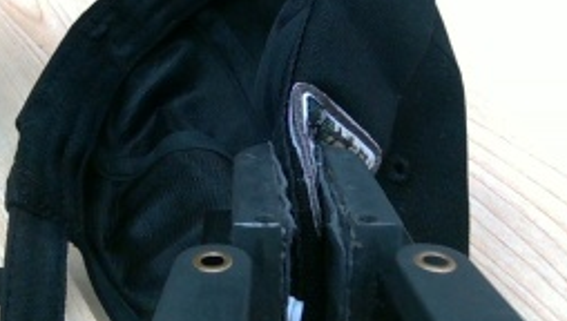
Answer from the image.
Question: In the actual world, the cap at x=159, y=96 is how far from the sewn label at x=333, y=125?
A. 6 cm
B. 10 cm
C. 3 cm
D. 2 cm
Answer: B.

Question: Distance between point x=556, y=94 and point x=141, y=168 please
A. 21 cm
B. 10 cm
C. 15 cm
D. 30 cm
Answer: A.

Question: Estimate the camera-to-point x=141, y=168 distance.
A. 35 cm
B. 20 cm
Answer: B.

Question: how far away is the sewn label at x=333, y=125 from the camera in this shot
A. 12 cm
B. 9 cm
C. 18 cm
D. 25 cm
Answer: A.

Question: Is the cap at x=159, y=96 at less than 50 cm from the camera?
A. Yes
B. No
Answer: A.

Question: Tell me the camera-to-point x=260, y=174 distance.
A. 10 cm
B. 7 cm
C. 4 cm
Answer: A.

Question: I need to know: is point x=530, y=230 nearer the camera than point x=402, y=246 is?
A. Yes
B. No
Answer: B.

